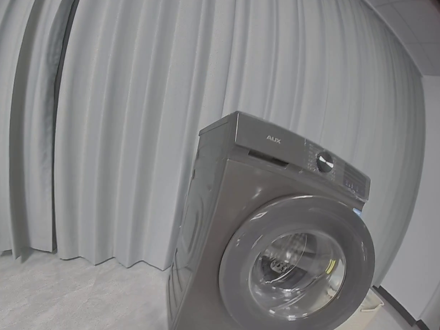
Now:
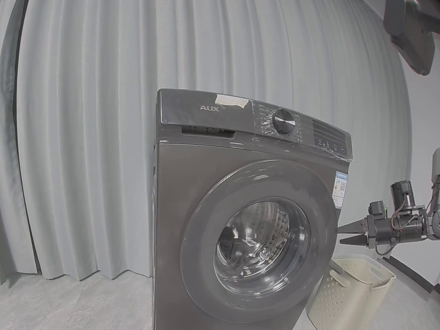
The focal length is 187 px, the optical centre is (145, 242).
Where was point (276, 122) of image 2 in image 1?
[320, 161]
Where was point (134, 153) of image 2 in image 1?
[172, 152]
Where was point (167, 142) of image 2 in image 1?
[235, 160]
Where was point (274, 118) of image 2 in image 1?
[319, 158]
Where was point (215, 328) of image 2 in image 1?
[229, 324]
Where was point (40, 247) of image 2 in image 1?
[61, 227]
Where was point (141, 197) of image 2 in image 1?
[171, 194]
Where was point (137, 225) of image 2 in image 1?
[162, 220]
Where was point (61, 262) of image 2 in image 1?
[78, 244]
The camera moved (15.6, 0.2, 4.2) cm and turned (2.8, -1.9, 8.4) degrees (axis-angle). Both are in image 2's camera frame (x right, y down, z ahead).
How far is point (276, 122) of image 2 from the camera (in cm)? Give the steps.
In image 1: (320, 161)
Lens distortion: too large to triangulate
Estimated depth ≈ 32.0 cm
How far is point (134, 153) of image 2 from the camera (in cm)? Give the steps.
In image 1: (172, 152)
Lens distortion: too large to triangulate
Estimated depth ≈ 86.2 cm
